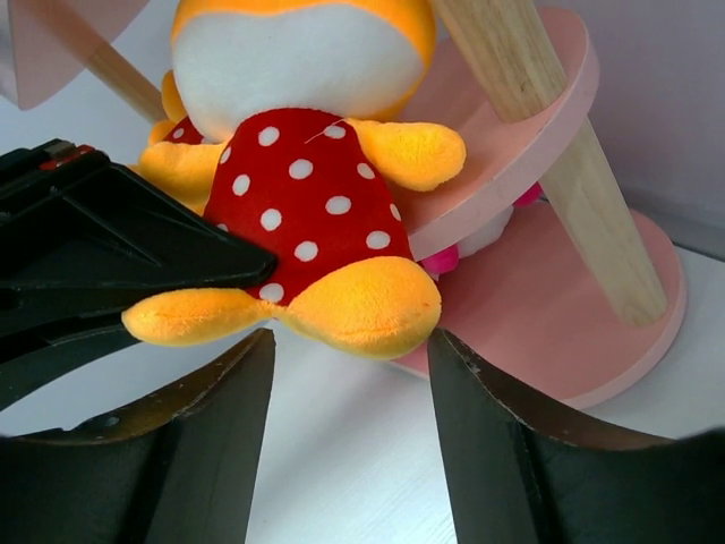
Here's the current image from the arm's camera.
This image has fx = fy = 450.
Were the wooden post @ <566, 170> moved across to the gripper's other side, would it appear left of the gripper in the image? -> yes
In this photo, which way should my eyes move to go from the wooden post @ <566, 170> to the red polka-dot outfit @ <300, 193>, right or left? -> left
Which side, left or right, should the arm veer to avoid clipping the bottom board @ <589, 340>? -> left
